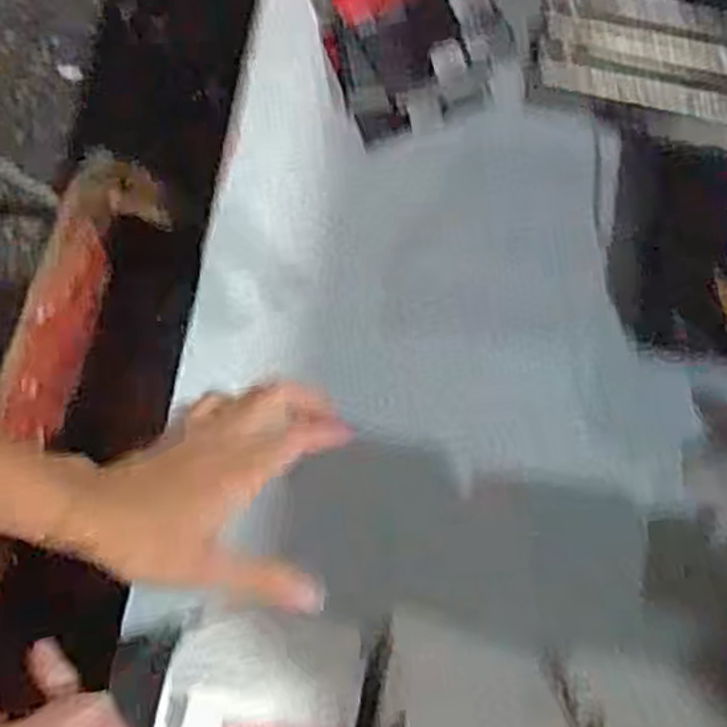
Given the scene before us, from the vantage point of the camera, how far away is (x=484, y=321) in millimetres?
584

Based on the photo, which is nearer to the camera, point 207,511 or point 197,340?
point 207,511

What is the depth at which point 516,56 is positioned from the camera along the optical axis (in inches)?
22.56

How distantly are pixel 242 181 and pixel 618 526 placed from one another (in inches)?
13.56

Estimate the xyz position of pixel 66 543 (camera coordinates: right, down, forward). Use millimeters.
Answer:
(-138, 81, 427)

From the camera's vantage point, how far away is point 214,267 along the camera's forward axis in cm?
59.6

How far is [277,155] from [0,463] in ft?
0.945

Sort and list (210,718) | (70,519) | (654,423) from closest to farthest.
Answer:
(70,519)
(210,718)
(654,423)

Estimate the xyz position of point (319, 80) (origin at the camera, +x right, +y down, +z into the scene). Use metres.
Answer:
(-0.032, -0.202, 0.594)

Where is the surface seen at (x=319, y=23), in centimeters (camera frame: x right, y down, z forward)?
(-3.2, -24.2, 58.7)

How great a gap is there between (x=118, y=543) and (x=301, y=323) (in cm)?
20.8

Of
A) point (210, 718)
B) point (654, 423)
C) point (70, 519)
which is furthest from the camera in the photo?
point (654, 423)

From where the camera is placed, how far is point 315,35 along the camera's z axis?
0.589 m

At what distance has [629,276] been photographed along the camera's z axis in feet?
1.841

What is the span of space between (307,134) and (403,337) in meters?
0.159

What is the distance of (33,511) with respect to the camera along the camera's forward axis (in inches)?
16.50

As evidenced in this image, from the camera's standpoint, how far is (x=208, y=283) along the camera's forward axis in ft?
1.948

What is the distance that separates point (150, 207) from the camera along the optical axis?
0.714 meters

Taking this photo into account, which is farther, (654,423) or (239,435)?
(654,423)

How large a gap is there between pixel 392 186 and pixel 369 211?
2.4 cm

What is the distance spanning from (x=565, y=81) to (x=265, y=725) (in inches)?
15.45

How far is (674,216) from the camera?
54.9 cm
